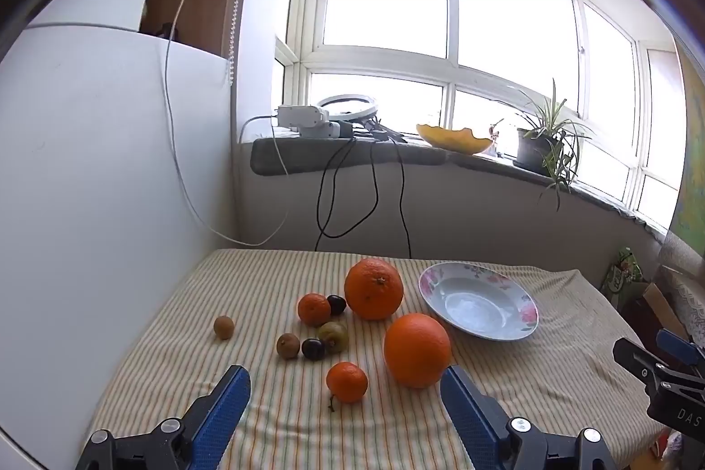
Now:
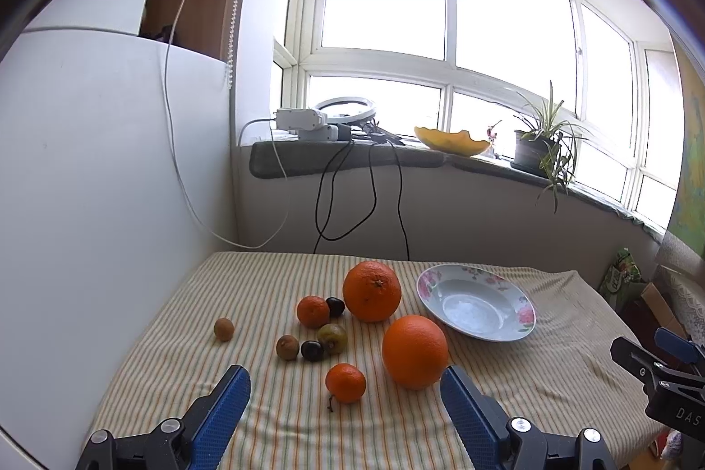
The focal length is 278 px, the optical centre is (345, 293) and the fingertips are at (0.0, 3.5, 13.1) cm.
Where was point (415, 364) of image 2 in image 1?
[417, 363]
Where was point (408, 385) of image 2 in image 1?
[410, 384]
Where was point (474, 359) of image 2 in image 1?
[477, 358]
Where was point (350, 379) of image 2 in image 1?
[351, 378]
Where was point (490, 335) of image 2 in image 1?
[492, 334]
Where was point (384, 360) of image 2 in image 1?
[386, 358]
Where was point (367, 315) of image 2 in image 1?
[369, 313]
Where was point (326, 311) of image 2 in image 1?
[327, 308]
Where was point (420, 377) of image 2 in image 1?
[422, 376]
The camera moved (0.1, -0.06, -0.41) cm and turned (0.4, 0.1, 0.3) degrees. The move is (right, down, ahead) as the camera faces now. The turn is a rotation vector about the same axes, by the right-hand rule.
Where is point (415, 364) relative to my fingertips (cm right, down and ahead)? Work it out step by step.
Same point in image 1: (417, 363)
Lens distortion: small
Without the rotation = (417, 363) rotated by (-0.4, -0.1, -0.3) degrees = (417, 365)
Shift in x = 417 - 415 = 2 px, too small to triangulate
Estimated depth ~ 23.4 cm
Right of the camera ~ 6.2 cm
Down from the camera ~ 6.2 cm
Offset = (right, down, depth) - fingertips = (6.2, 6.2, 23.4) - (0.0, 3.5, 13.1) = (6.2, 2.7, 10.3) cm
Would the fingertips close on that exact spot? no
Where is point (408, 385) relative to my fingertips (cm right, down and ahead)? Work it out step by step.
Same point in image 1: (410, 384)
Lens distortion: small
Without the rotation = (410, 384) rotated by (-0.4, -0.1, -0.3) degrees = (410, 386)
Shift in x = 410 - 408 = 2 px, too small to triangulate
Estimated depth ~ 24.3 cm
Right of the camera ~ 5.9 cm
Down from the camera ~ 8.6 cm
Offset = (right, down, depth) - fingertips = (5.9, 8.6, 24.3) - (0.0, 3.5, 13.1) = (5.9, 5.1, 11.2) cm
Would the fingertips close on that exact spot? no
